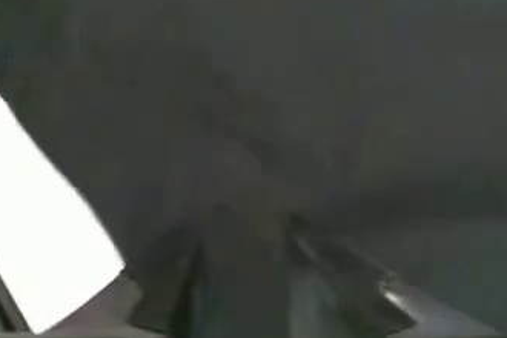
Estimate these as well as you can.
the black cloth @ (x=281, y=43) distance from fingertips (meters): 0.059
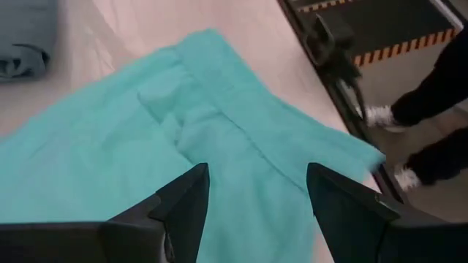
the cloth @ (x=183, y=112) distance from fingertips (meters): 0.169
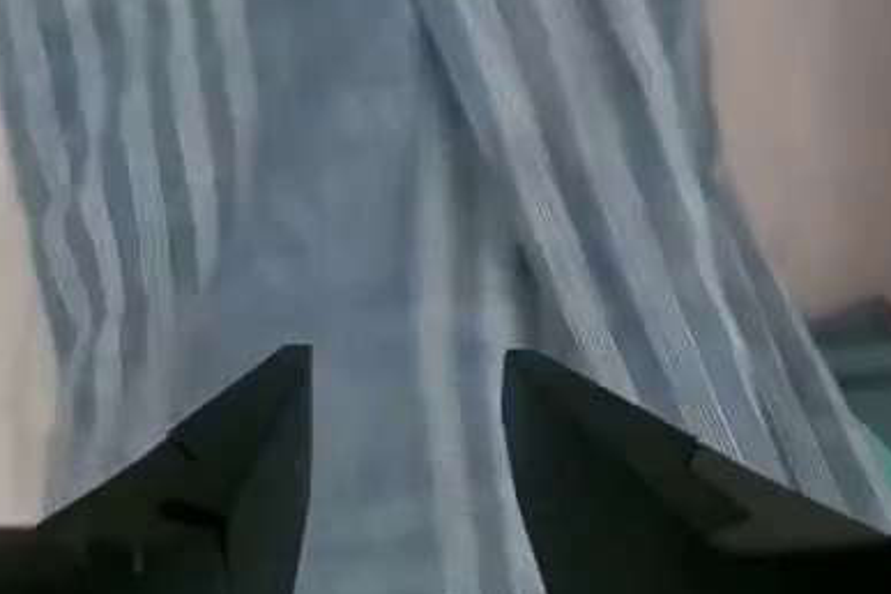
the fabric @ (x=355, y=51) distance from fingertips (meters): 0.117
